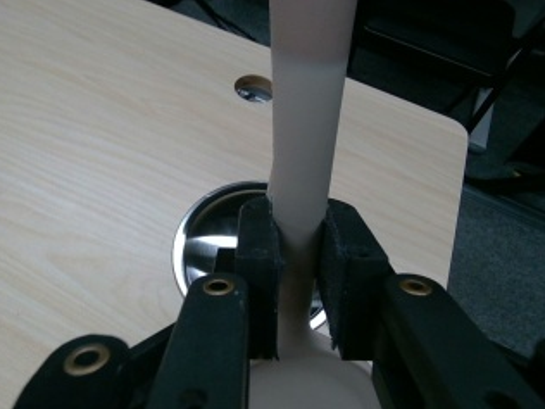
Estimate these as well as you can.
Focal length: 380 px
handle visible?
Yes.
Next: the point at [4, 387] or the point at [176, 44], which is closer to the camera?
The point at [4, 387] is in front.
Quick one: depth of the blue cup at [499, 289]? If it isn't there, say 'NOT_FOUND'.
NOT_FOUND
